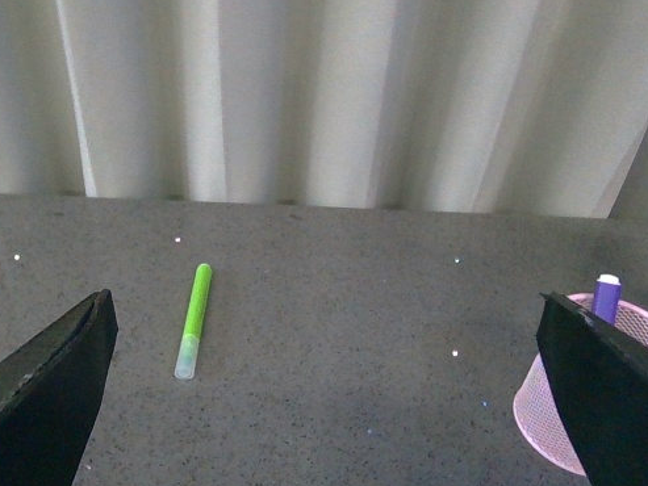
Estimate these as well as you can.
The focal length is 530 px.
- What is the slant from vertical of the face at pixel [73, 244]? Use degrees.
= 90
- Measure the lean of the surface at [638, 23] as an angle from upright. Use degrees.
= 2
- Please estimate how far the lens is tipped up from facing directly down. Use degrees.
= 54
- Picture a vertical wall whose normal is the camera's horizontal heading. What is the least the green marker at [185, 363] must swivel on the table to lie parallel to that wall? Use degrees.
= 87
